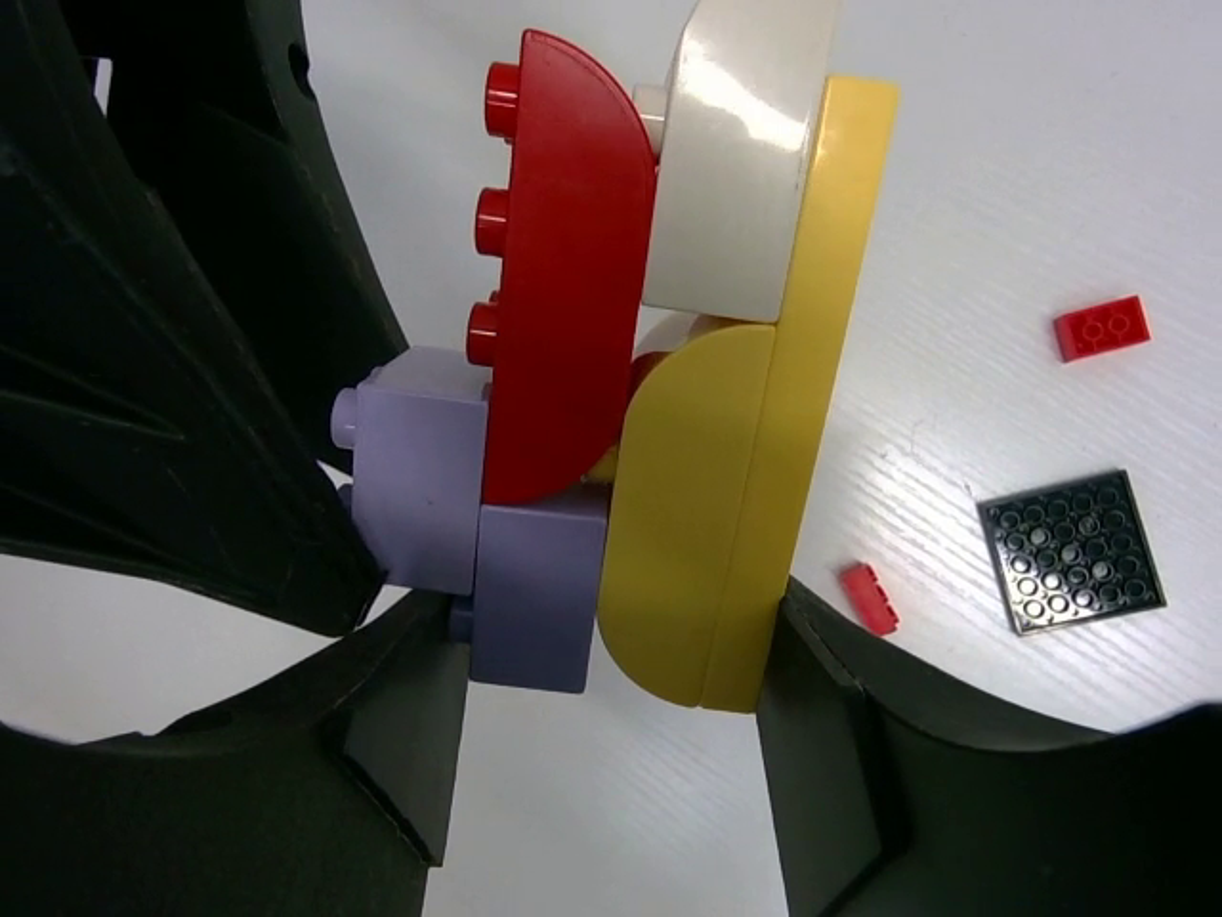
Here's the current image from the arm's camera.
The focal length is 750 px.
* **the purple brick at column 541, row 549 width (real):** 0.019 meters
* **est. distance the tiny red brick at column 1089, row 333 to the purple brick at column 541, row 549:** 0.228 meters
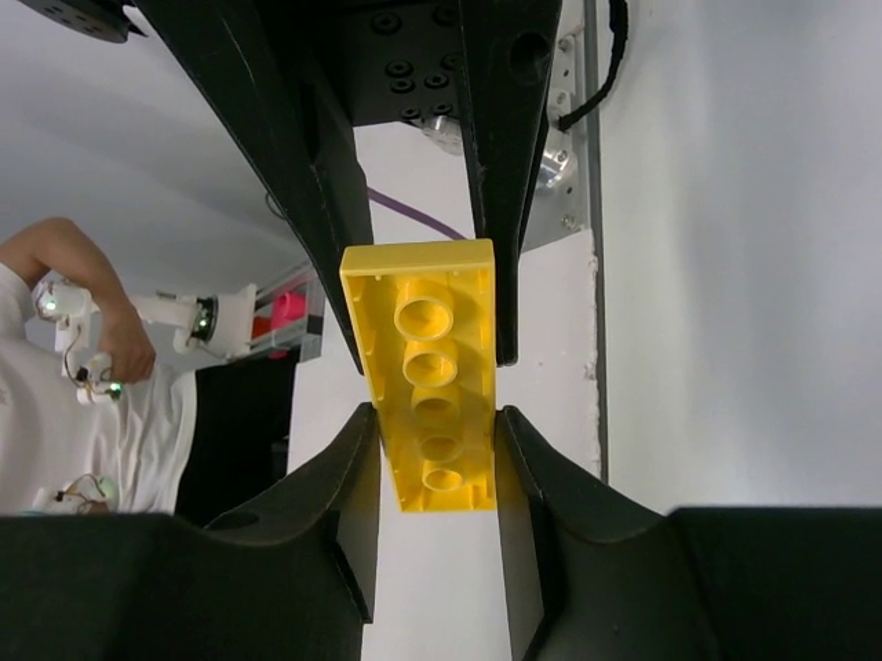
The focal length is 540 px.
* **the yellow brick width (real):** 0.031 meters
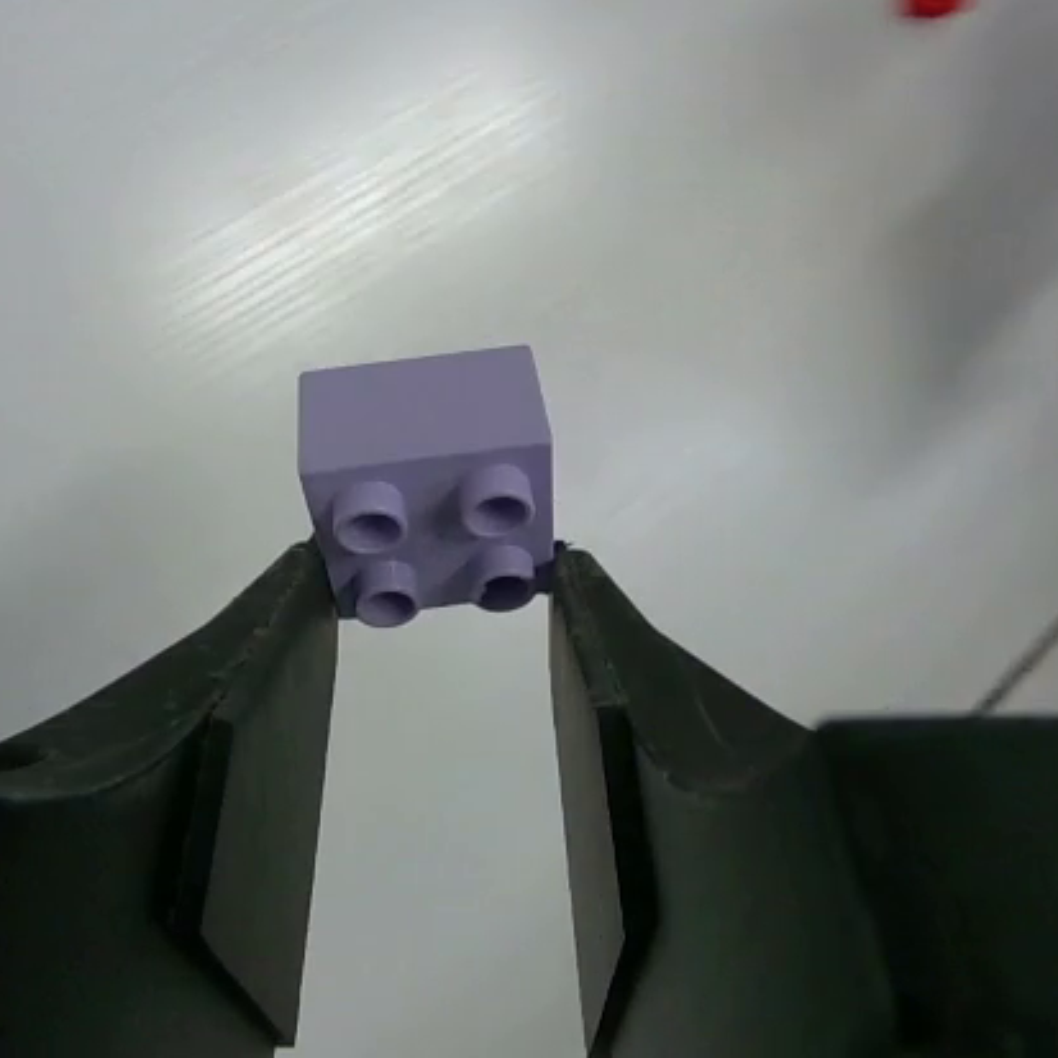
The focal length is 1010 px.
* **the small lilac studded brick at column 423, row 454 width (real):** 0.031 meters
